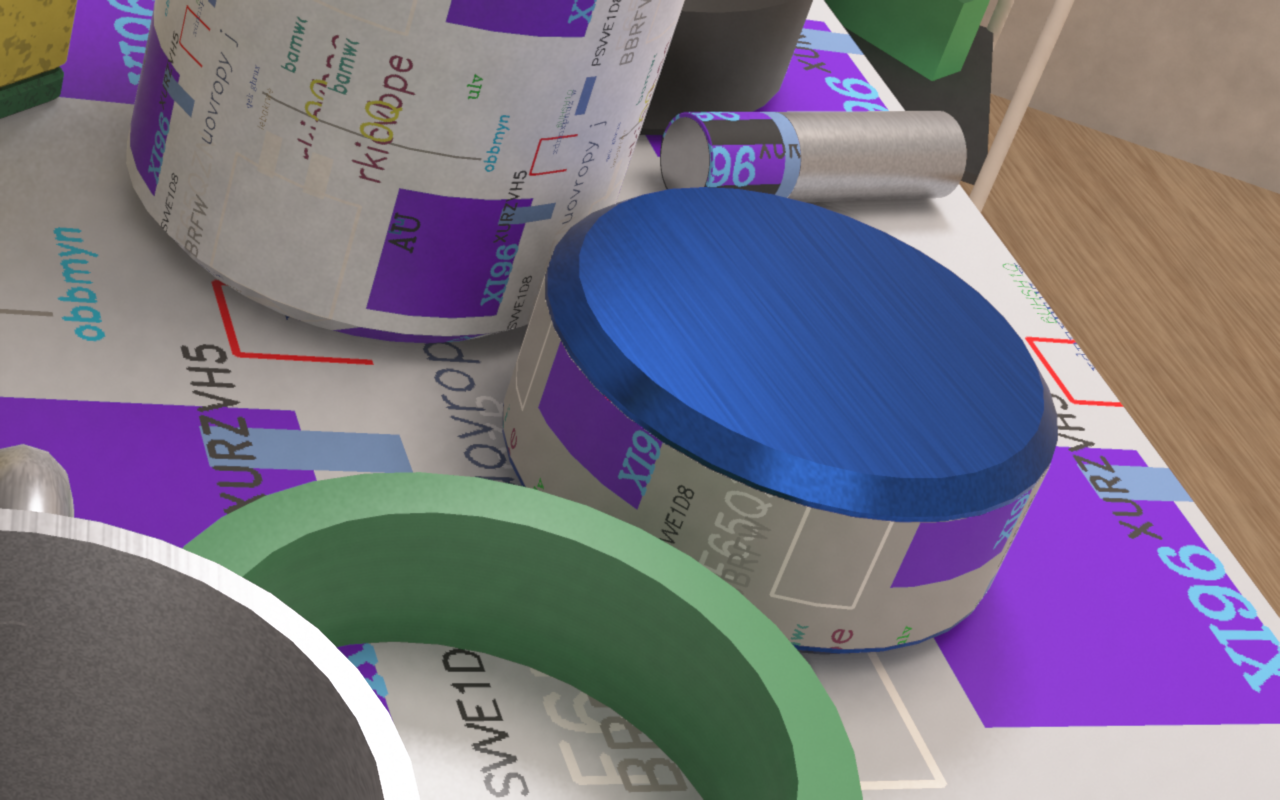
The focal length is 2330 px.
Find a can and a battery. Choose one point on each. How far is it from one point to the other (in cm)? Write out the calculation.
Can: at (784, 409), depth ≈ 34.3 cm
Battery: at (817, 154), depth ≈ 46.0 cm
Gap across the image ≈ 5.2 cm
Depth gap = 46.0 - 34.3 = 11.7 cm
Total distance = sqrt(gap across the image^2 + depth gap^2) = sqrt(5.2^2 + 11.7^2) = 12.8 cm
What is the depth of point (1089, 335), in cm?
231.1
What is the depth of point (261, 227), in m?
0.373
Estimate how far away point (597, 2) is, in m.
0.356
